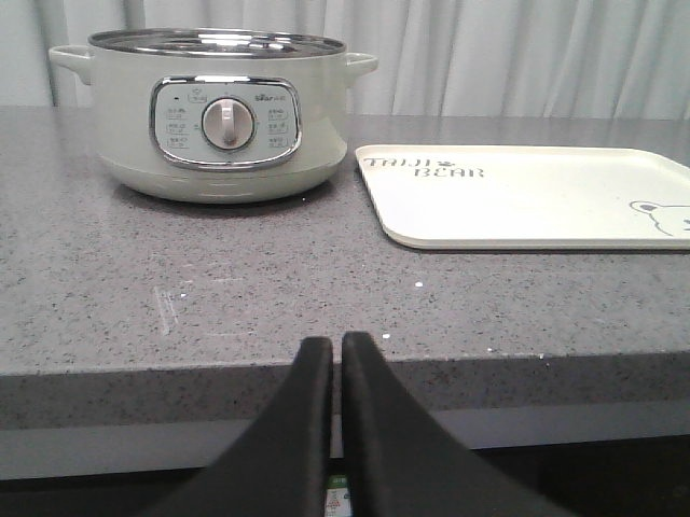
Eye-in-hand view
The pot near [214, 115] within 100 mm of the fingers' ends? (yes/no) No.
